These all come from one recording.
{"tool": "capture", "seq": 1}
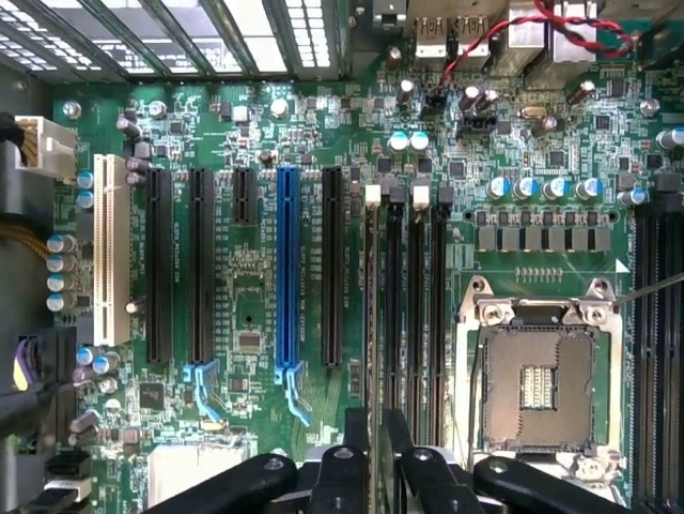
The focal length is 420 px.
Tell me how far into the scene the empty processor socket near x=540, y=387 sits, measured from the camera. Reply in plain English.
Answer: I'd say 7.7 inches.
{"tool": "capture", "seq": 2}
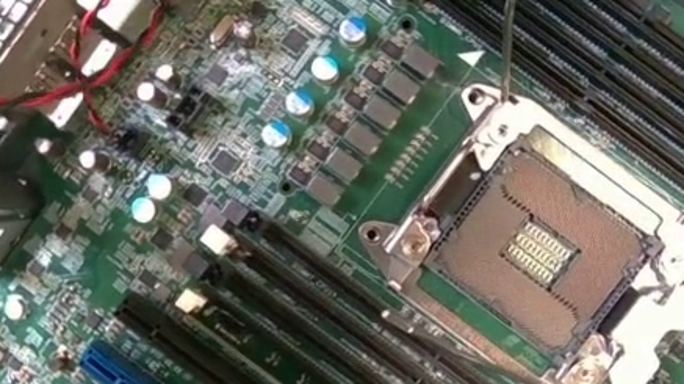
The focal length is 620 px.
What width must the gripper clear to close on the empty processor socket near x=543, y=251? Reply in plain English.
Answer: About 2.3 inches across.
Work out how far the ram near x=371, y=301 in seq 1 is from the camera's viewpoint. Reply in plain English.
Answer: Roughly 7.6 inches from the viewpoint.
